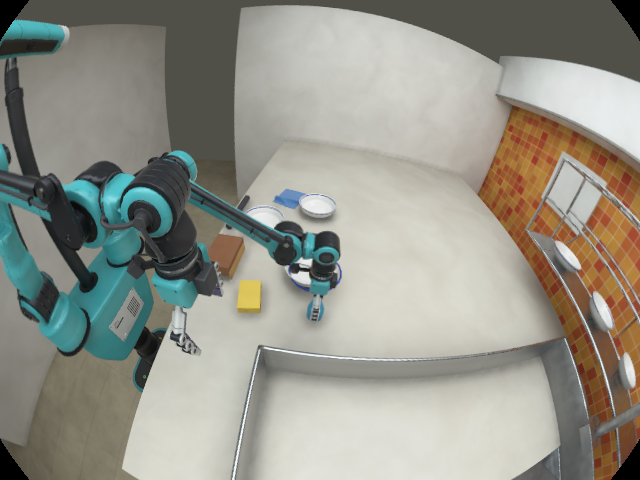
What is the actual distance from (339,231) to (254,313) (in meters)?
0.601

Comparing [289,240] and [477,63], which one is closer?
[289,240]

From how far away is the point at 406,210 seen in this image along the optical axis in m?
1.412

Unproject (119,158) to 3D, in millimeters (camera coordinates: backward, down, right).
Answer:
(-1580, -837, -2058)

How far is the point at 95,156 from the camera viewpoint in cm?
124.8

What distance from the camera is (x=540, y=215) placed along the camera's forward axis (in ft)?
4.488

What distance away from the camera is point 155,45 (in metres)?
1.385

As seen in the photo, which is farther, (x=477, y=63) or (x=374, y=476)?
(x=477, y=63)

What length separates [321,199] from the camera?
1.300m

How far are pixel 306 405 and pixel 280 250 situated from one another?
17.71 inches

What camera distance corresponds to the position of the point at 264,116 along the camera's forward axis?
2087mm

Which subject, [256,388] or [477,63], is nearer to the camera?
[256,388]

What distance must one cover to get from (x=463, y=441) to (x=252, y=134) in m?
2.815

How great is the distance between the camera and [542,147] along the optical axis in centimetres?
127.9

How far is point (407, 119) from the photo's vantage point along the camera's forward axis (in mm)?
1985

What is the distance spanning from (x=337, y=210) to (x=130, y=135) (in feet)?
7.697

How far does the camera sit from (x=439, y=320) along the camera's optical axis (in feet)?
2.601

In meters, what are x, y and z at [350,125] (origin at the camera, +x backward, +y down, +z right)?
(-2.102, -1.167, 0.311)

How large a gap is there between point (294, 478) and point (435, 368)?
51.1cm

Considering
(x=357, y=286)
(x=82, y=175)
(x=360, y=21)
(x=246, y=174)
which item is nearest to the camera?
(x=82, y=175)

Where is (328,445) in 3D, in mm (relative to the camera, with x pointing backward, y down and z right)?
(-437, 556, 23)

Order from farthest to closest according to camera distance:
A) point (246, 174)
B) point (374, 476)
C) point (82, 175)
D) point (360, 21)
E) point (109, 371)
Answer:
1. point (246, 174)
2. point (360, 21)
3. point (109, 371)
4. point (374, 476)
5. point (82, 175)

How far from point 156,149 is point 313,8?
2369mm
